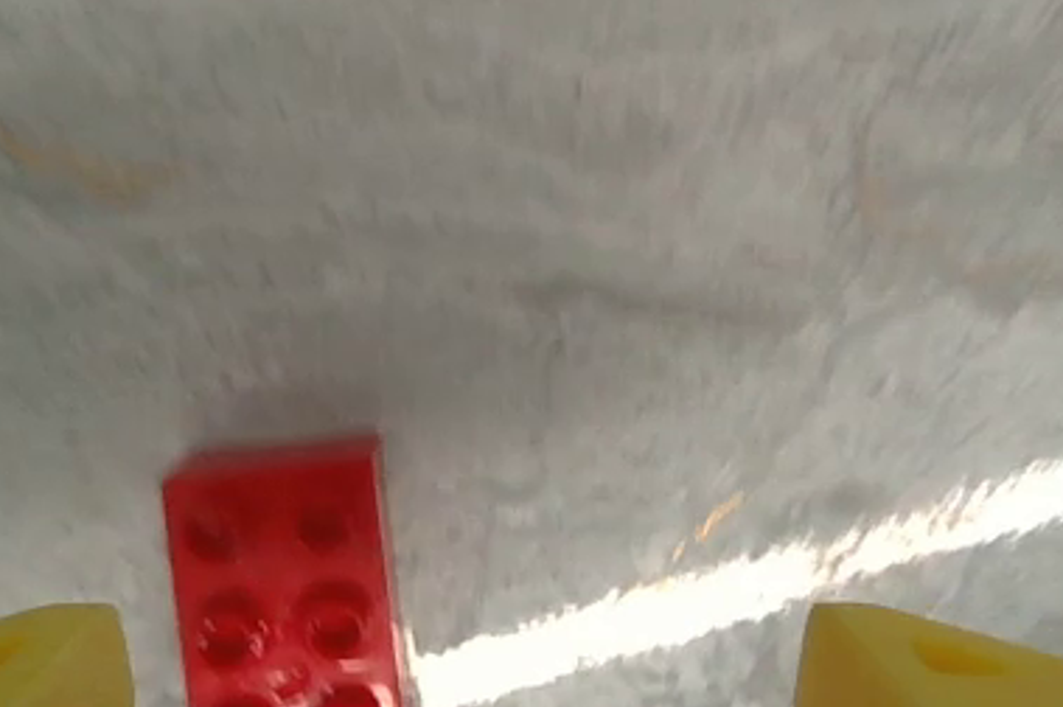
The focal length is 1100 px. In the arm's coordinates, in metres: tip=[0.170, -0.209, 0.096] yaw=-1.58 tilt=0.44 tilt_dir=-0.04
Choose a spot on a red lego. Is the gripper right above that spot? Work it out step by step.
Red lego: at (279, 531)
Spot straight below the gripper: (454, 462)
Gap right in the image ≈ -0.026 m
Gap up in the image ≈ -0.006 m
Image right, in the arm's axes = (cos(yaw), sin(yaw)) = (cos(-1.58), sin(-1.58)) = (-0.009, -1.000)
Image up, in the arm's axes = (-sin(yaw), cos(yaw)) = (1.000, -0.009)
Move = gap right × image right + gap up × image up = -0.026 × (-0.009, -1.000) + (-0.006) × (1.000, -0.009) = (-0.006, 0.026) m
New position = tip + move = (0.170, -0.209) + (-0.006, 0.026) = (0.164, -0.183) m
Length of the move = √((-0.006)² + 0.026²) = 0.027 m
Lined up (within 0.02 m)? 0.027 ≥ 0.02, so no
